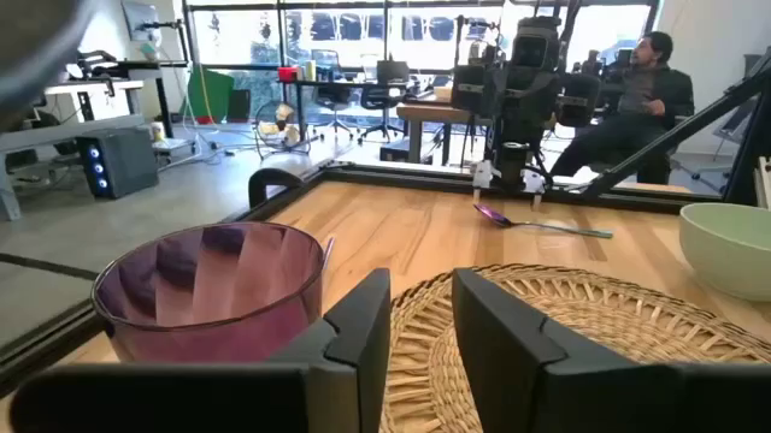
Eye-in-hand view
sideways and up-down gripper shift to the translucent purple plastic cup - 0.103 meters left, then 0.051 meters down
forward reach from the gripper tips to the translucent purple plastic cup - 0.077 meters
